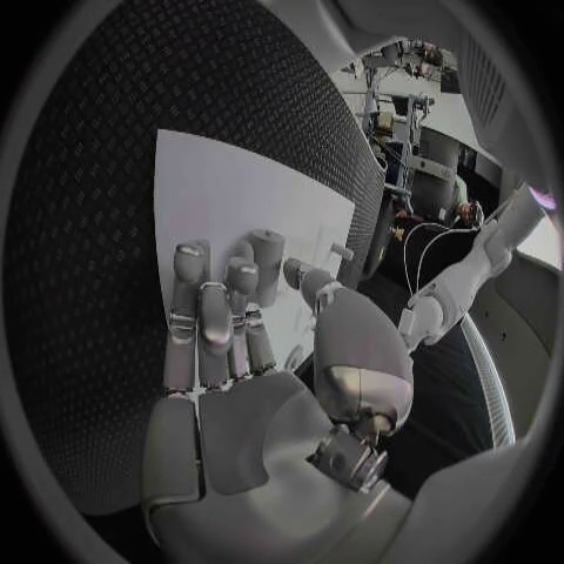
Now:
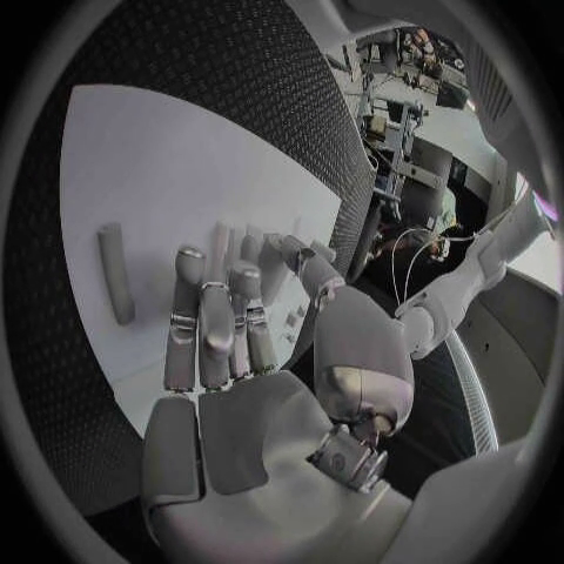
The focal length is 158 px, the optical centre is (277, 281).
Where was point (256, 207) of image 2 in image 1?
[286, 220]
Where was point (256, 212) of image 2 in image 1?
[286, 224]
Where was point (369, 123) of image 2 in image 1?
[376, 120]
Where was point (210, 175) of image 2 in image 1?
[254, 199]
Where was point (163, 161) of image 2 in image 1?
[222, 191]
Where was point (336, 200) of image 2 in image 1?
[349, 204]
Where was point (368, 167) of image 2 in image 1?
[377, 168]
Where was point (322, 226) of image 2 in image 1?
[338, 230]
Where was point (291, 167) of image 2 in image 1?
[311, 184]
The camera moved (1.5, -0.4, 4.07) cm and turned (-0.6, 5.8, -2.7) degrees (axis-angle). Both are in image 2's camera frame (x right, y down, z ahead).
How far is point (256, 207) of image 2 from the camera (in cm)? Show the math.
Same point in image 1: (286, 220)
Lens distortion: too large to triangulate
Depth by eye ~ 14.5 cm
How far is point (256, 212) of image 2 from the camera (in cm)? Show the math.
Same point in image 1: (286, 224)
Lens distortion: too large to triangulate
Depth by eye ~ 14.7 cm
